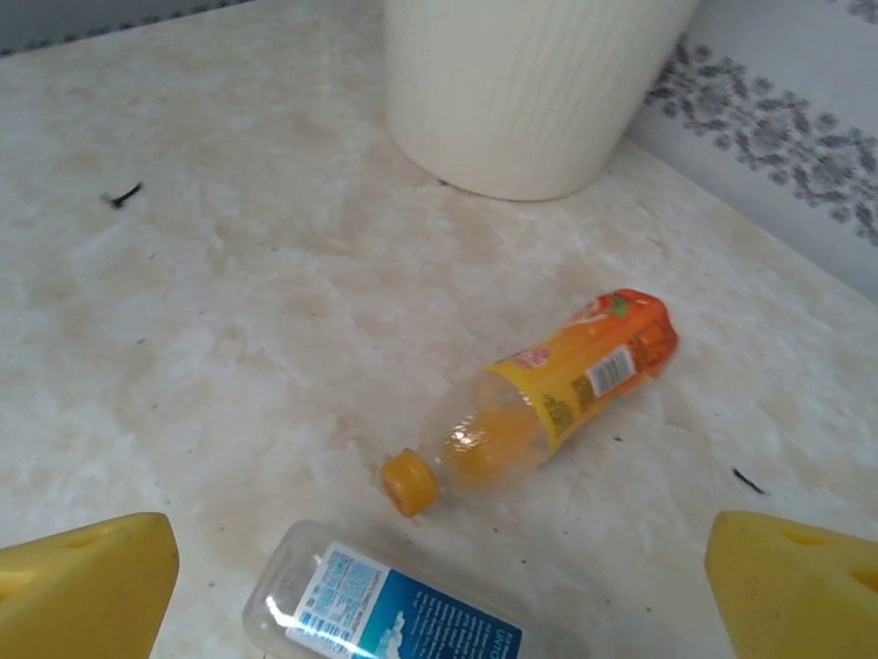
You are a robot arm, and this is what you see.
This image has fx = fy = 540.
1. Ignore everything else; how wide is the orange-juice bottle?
About 5.6 cm
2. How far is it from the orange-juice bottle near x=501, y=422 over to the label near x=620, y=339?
About 9.3 cm
